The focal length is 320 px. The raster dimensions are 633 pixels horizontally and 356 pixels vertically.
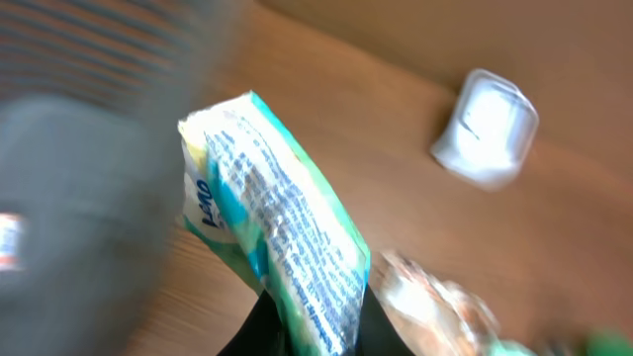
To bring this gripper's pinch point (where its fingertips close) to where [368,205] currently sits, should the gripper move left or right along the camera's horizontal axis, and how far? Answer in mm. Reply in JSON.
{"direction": "right", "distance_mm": 72}

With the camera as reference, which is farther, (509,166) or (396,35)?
(396,35)

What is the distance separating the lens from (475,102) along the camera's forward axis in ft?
1.49

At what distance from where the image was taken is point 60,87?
1.281ft

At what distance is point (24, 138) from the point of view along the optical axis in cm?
35.8

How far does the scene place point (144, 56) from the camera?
451 millimetres

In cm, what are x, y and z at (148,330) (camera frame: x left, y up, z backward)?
(18.7, -16.7, -35.1)

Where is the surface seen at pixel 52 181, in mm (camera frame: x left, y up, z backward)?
(292, -3, -350)

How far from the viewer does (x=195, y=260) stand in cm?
38.3

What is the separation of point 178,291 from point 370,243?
245 millimetres

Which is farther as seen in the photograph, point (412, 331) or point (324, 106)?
point (324, 106)

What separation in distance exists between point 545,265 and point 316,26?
1.718 feet

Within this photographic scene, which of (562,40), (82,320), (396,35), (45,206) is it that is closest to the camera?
(82,320)

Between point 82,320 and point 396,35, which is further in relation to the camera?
point 396,35

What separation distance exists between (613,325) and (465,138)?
1.177ft

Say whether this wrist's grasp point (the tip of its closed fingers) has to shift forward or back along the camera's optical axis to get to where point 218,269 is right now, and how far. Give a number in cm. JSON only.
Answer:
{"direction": "forward", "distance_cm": 29.0}

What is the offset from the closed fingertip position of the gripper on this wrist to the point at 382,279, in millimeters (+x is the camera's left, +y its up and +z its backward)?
(-86, -99, -328)

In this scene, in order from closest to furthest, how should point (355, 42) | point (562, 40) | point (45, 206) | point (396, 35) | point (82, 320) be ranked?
point (82, 320) → point (45, 206) → point (562, 40) → point (396, 35) → point (355, 42)

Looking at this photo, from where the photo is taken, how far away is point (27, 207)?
33.6 centimetres

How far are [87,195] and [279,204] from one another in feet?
1.22

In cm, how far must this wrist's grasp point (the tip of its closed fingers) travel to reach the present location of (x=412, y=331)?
33.1

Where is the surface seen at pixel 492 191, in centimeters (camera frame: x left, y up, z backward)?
(-27.4, -1.9, -50.4)

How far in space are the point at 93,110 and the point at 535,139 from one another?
0.68 meters

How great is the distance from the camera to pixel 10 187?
1.111 ft

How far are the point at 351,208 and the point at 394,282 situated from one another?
0.11 metres

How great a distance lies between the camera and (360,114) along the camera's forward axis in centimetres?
49.9

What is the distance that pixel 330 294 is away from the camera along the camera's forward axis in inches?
2.67
